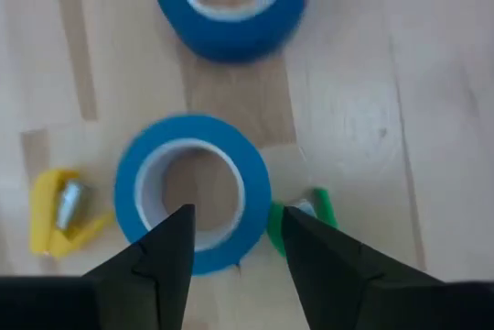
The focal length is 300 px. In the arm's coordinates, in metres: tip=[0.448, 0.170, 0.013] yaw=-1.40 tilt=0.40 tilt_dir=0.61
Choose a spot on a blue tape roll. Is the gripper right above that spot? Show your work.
Blue tape roll: at (192, 187)
Going straight down, the gripper lands at: (241, 216)
Gap right in the picture ≈ -0.024 m
Gap up in the picture ≈ 0.009 m
Picture right, in the arm's axes = (cos(yaw), sin(yaw)) = (cos(-1.40), sin(-1.40)) = (0.170, -0.985)
Picture up, in the arm's axes = (-sin(yaw), cos(yaw)) = (0.985, 0.170)
Move = gap right × picture right + gap up × picture up = -0.024 × (0.170, -0.985) + 0.009 × (0.985, 0.170) = (0.005, 0.025) m
New position = tip + move = (0.448, 0.170) + (0.005, 0.025) = (0.453, 0.195) m
Length of the move = √(0.005² + 0.025²) = 0.025 m
Lined up (within 0.02 m)? 0.025 ≥ 0.02, so no
